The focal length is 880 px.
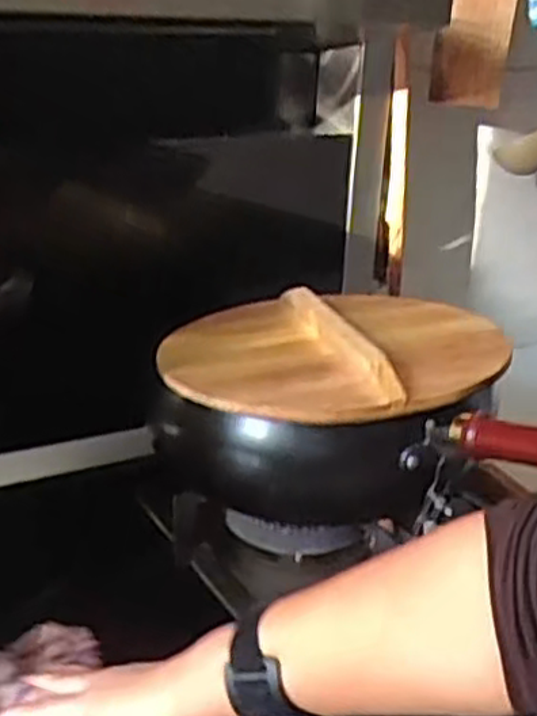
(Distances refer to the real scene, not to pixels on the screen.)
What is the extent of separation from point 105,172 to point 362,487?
66.9 cm

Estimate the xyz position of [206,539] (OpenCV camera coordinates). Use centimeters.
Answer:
(-5.5, 16.1, 77.1)

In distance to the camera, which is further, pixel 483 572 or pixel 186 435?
pixel 186 435

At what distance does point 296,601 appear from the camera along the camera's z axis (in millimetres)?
462

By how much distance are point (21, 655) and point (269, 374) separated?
28.5 centimetres

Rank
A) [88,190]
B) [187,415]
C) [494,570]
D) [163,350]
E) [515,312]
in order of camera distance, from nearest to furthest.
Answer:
[494,570] < [187,415] < [163,350] < [88,190] < [515,312]

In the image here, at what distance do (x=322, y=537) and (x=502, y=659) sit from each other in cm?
35.4

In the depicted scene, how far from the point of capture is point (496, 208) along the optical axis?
1.206 metres

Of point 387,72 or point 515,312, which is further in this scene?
point 515,312

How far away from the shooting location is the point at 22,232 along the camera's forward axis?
1.275m

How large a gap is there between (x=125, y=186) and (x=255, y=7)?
437mm

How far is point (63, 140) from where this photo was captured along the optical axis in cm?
112.7

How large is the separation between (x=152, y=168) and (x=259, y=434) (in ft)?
1.967

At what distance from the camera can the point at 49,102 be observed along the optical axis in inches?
42.67

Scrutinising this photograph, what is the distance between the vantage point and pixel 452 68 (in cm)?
110.9

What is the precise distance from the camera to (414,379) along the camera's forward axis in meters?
0.653

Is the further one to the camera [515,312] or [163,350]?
[515,312]

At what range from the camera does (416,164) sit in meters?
1.279

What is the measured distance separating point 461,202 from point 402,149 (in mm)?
290

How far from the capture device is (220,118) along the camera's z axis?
106.7cm

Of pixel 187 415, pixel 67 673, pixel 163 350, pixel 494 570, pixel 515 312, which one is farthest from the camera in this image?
pixel 515 312

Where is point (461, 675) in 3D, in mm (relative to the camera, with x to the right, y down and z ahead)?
(92, 150, 403)

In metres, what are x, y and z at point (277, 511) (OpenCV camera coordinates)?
(0.007, 0.121, 0.681)
